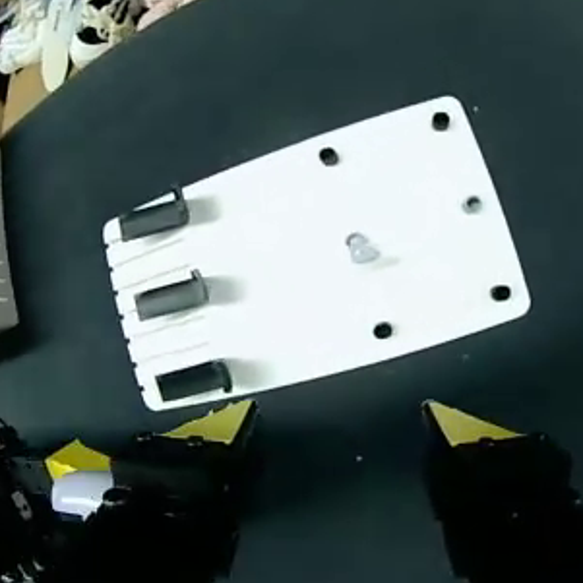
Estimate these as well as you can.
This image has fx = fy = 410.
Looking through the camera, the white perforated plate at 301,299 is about 0.274 m away.
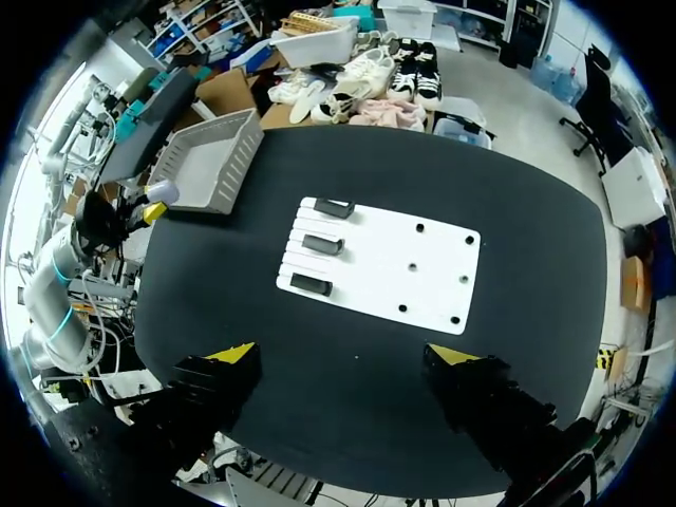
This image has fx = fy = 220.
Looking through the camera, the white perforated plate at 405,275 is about 0.313 m away.
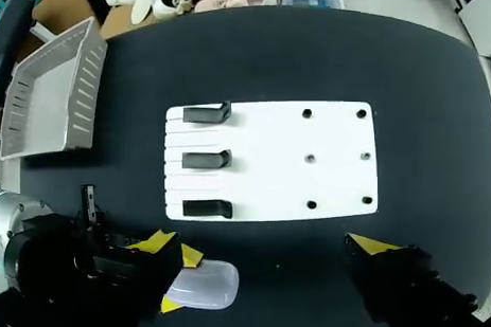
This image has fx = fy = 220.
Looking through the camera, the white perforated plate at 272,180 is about 0.291 m away.
